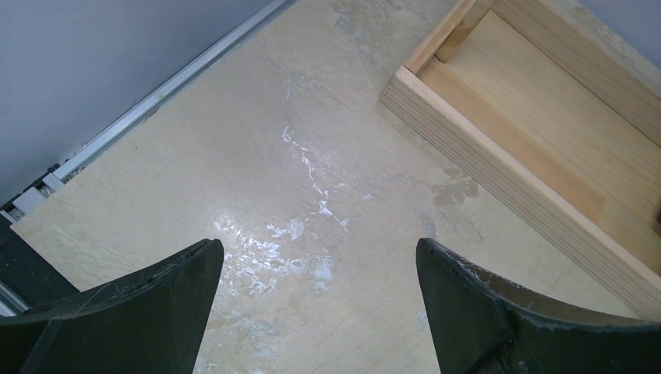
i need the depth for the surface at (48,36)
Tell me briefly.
Its depth is about 0.250 m.
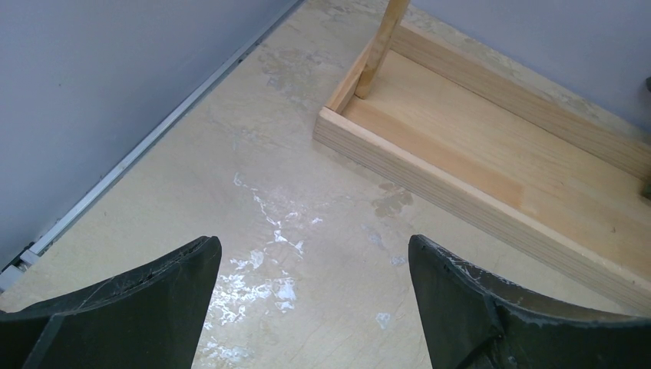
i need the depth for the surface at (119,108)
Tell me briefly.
Its depth is about 0.382 m.
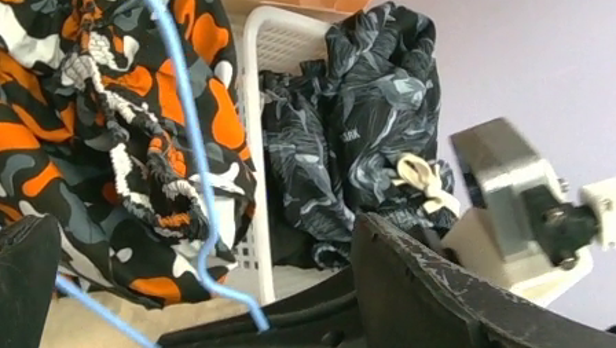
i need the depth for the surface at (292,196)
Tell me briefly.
Its depth is about 0.542 m.
